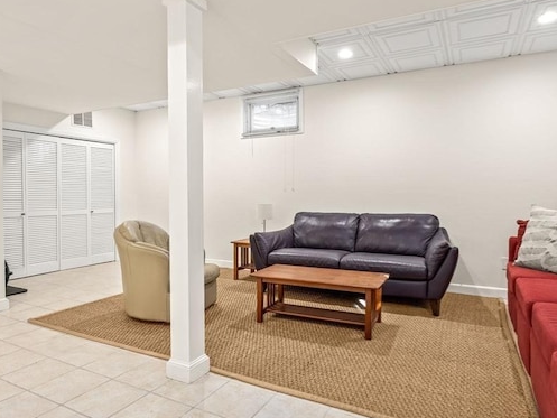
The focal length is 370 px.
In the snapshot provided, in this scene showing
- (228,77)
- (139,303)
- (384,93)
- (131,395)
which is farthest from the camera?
(384,93)

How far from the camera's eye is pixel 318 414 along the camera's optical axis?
2.02m

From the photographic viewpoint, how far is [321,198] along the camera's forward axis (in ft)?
17.5

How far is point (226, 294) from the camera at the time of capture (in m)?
4.43

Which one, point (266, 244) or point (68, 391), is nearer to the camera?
point (68, 391)

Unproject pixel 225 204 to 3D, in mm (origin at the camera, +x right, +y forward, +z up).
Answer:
(-857, 6062, 72)

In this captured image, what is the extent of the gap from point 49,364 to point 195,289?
123cm

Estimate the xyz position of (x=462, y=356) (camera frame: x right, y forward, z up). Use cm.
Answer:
(134, 270, -108)

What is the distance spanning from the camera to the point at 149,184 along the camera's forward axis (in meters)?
6.87

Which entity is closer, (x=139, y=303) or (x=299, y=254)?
(x=139, y=303)

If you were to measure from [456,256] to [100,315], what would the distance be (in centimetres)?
352

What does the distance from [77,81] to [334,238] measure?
3.54 meters

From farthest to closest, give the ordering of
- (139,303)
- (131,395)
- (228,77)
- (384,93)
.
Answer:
(384,93), (228,77), (139,303), (131,395)

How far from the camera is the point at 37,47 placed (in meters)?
3.26

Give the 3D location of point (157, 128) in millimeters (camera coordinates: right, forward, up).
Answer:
(-2189, 6737, 1460)

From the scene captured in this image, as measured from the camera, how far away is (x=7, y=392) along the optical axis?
7.41ft

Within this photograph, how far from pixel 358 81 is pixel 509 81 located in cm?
177

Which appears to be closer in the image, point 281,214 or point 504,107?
point 504,107

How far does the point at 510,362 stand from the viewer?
2604mm

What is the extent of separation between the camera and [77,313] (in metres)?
3.71

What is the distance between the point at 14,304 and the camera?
13.3 ft

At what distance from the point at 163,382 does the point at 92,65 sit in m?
3.06

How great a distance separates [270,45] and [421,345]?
9.04 ft
